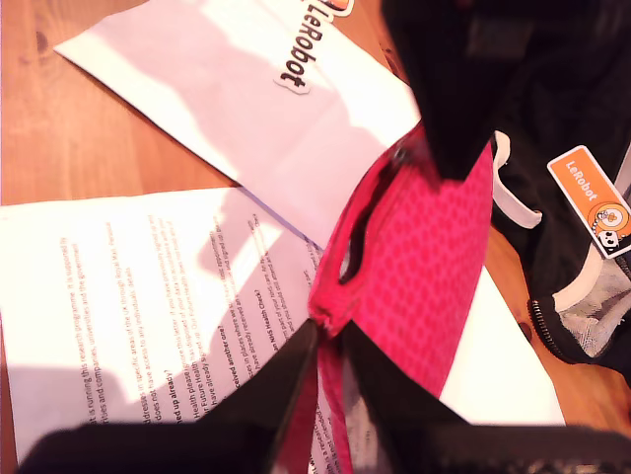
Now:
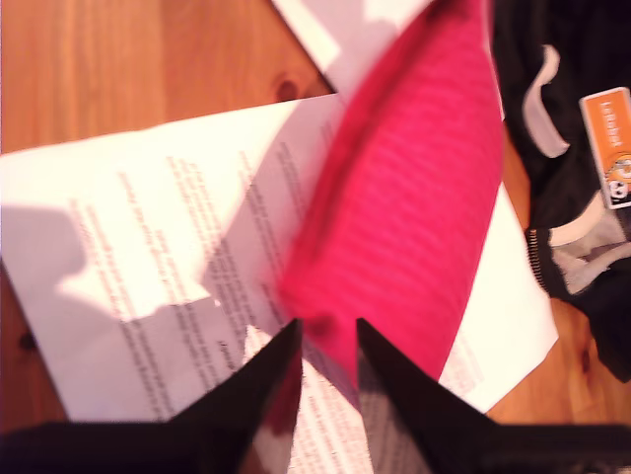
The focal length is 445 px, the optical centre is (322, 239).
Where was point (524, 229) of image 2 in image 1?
[524, 302]
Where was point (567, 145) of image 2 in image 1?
[540, 215]
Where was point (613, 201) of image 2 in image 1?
[608, 251]
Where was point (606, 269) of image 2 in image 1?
[621, 321]
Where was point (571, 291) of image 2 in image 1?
[590, 354]
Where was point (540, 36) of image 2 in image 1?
[486, 125]
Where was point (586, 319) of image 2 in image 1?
[620, 377]
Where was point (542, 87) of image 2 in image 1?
[500, 169]
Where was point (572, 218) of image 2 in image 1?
[572, 278]
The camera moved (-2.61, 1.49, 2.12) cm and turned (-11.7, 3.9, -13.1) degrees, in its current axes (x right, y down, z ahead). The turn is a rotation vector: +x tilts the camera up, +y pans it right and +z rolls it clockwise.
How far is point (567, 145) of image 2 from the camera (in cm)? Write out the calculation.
In image 1: (540, 215)
Lens distortion: small
Without the rotation = (540, 215) rotated by (11.7, -3.9, 13.1) degrees = (518, 172)
Parallax in x = 518 − 567 = -49 px
Pixels from centre = 518 − 322 = 196 px
Depth = (focal length × move right − pixels from centre × move ahead) ÷ parallax = (445 × (-2.61) − 196 × 2.12) ÷ (-49) = (-1161.45 − 415.52) ÷ (-49) = -1576.97 ÷ (-49) = 32.2 cm
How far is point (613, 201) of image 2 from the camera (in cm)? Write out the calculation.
In image 1: (608, 251)
Lens distortion: small
Without the rotation = (608, 251) rotated by (11.7, -3.9, 13.1) degrees = (568, 221)
Parallax in x = 568 − 613 = -45 px
Pixels from centre = 568 − 322 = 246 px
Depth = (focal length × move right − pixels from centre × move ahead) ÷ parallax = (445 × (-2.61) − 246 × 2.12) ÷ (-45) = (-1161.45 − 521.52) ÷ (-45) = -1682.97 ÷ (-45) = 37.4 cm
